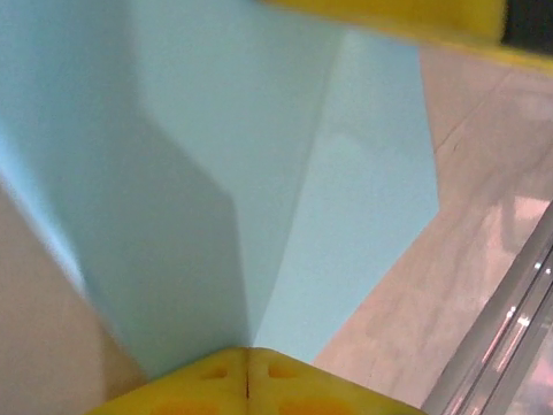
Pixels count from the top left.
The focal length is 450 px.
Q1. I'd like the distance from the camera to the paper at (227,99).
A1. Approximately 7.7 centimetres.

Q2. Is pixel (371,230) nearer to the camera than pixel (488,359), or the other way round?
A2. Pixel (371,230).

Q3. Could you work out the distance between the paper at (227,99) and the metal rail at (525,317)?
A3. Approximately 23.4 centimetres.

Q4. Guess how far the metal rail at (525,317) is from the lens.
A4. Approximately 24.8 centimetres.

Q5. In this image, is pixel (100,371) over 10 centimetres away from the camera? True or false?
A5. False.

Q6. how far away is pixel (159,233) from the camera in this shot
A6. Approximately 7.3 centimetres.

